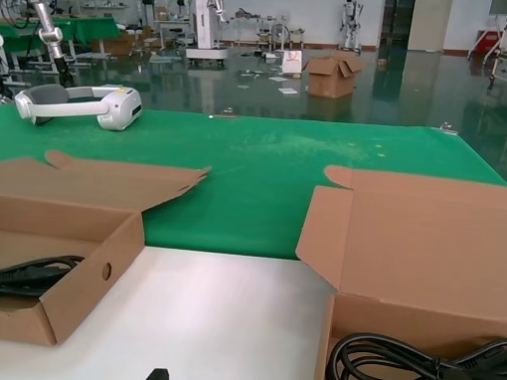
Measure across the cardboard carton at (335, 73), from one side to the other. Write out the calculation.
True span ≈ 40.2 cm
Edges: (335, 52), (335, 97)
Span in pixels = 97 − 52 = 45 px
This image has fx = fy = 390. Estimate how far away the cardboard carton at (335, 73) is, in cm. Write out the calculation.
Distance = focal length × true span ÷ span in pixels = 390 × 40.2 ÷ 45 = 348.4 cm
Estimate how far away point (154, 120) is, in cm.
90.9
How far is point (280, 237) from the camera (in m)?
0.503
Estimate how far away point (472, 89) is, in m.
4.334
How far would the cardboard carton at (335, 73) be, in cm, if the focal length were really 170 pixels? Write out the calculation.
Distance = focal length × true span ÷ span in pixels = 170 × 40.2 ÷ 45 = 151.9 cm
